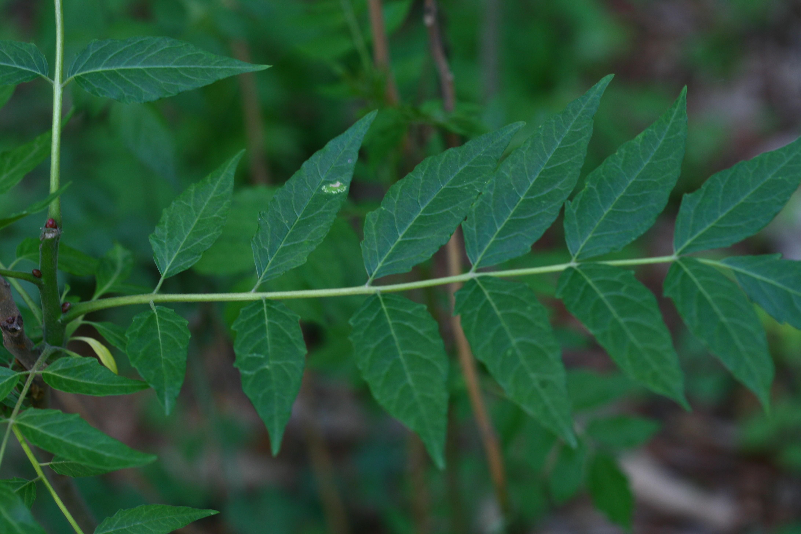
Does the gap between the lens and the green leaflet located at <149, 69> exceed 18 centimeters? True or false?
True
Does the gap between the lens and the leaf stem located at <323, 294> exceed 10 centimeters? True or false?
True
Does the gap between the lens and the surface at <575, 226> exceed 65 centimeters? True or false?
False
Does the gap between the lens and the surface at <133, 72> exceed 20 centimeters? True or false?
True
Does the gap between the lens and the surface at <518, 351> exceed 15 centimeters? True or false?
True
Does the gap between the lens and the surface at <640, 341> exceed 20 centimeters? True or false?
True
